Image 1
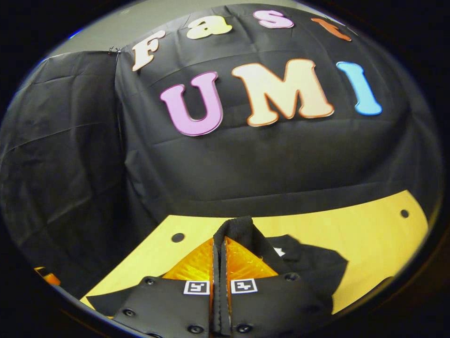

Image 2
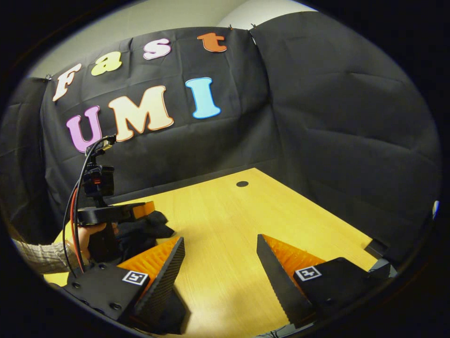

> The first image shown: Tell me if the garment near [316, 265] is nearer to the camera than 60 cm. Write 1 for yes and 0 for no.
1
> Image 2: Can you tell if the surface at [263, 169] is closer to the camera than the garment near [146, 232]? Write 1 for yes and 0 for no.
0
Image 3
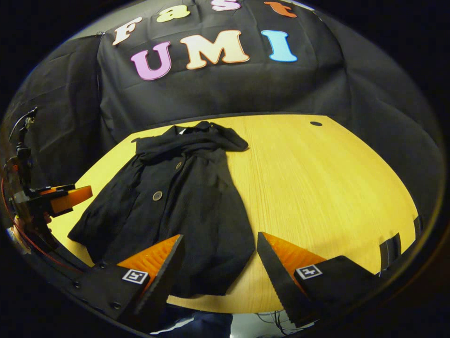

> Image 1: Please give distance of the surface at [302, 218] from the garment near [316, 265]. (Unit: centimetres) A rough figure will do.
22
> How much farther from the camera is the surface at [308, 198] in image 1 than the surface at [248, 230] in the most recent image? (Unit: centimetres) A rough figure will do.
42
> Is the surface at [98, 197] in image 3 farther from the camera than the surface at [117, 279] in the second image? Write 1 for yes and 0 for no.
1
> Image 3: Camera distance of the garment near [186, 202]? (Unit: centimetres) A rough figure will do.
25
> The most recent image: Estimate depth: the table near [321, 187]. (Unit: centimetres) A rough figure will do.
26
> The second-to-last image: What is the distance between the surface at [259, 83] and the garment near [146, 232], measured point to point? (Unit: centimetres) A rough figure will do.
107
